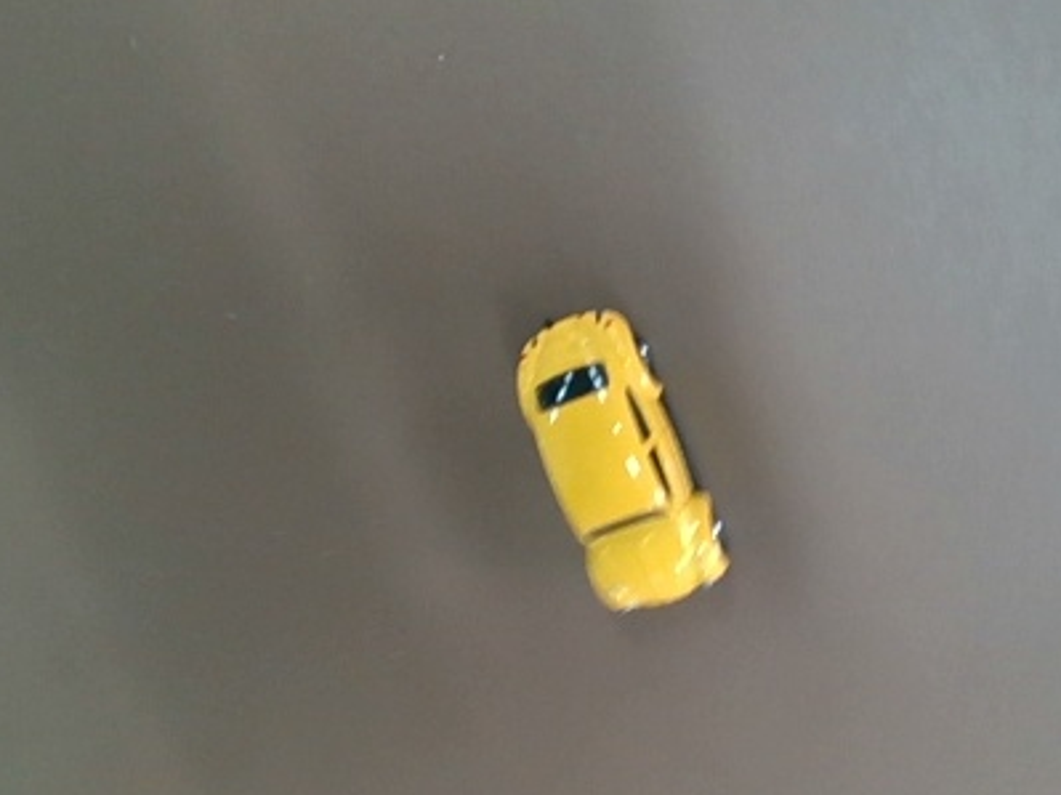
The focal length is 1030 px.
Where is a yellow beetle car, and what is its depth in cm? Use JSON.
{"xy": [634, 503], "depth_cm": 33.9}
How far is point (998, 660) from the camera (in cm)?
36.6
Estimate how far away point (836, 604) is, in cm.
37.3
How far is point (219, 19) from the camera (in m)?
0.362
